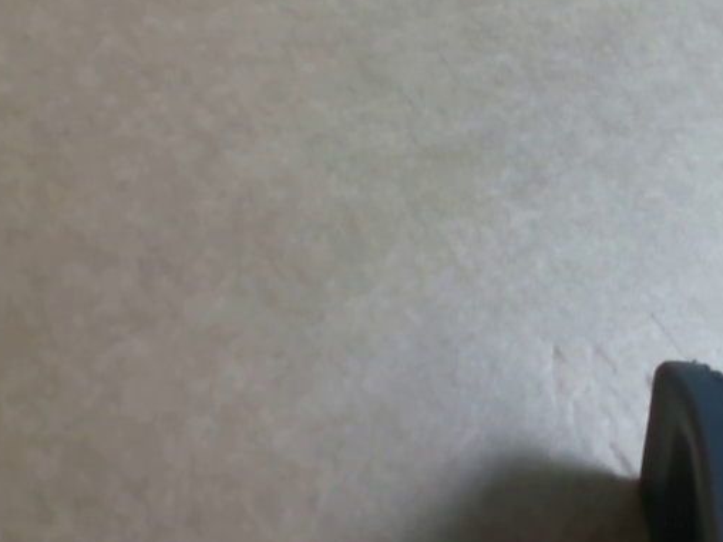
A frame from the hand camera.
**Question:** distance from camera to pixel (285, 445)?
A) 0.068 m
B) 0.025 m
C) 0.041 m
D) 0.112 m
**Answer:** D) 0.112 m

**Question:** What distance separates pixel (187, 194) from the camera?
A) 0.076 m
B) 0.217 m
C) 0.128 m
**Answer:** C) 0.128 m

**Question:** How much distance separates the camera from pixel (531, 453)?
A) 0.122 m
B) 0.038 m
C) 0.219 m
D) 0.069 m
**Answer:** A) 0.122 m

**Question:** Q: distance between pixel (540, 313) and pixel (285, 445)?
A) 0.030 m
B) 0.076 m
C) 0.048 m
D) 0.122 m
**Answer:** C) 0.048 m

